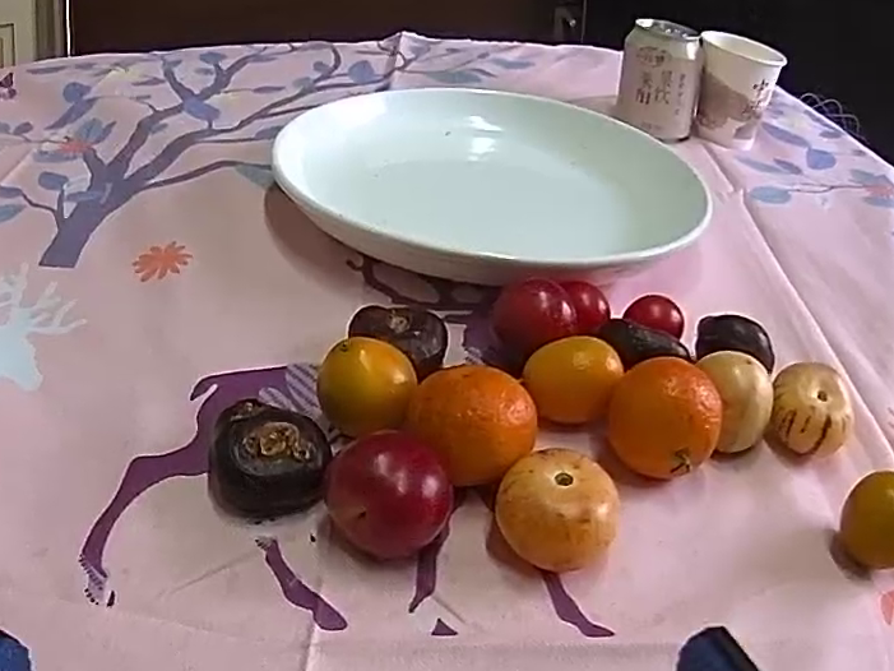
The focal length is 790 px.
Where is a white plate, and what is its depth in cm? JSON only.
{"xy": [473, 186], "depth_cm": 46.5}
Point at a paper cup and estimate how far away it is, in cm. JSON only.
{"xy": [742, 70], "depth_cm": 51.1}
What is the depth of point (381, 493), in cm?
24.3
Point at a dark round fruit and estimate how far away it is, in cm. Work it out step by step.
Location: (268, 462)
Opposite edges: (254, 517), (281, 410)
Size in pixels = √((281 − 254)² + (517 − 410)²) = 110 px
Actual size ≈ 4.0 cm
Depth = focal length × actual size / size in pixels = 790 × 4.0 / 110 = 28.7 cm
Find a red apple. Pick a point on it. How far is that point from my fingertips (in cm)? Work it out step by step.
Where the fingertips would meet: at (349, 623), depth ≈ 13.1 cm
Red apple: at (388, 485), depth ≈ 24.3 cm
Ahead = object depth − fingertip depth = 24.3 − 13.1 = 11.2 cm
Right of the fingertips ≈ 1.2 cm
Down from the fingertips ≈ -1.4 cm
Distance = √(ahead² + right² + down²) = √(11.2² + 1.2² + (-1.4)²) = 11.4 cm
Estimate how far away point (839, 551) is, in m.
0.257
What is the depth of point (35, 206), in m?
0.457
